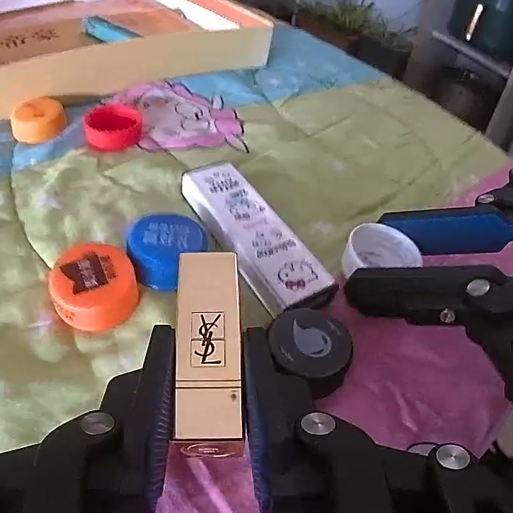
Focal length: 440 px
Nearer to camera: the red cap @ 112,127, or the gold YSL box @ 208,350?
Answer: The gold YSL box
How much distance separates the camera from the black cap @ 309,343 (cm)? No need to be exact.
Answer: Approx. 13 cm
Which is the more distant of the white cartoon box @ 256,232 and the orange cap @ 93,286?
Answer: The white cartoon box
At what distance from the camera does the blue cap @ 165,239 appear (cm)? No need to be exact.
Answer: Approx. 15 cm
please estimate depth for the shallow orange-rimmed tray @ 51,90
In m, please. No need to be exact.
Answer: Approx. 0.22 m
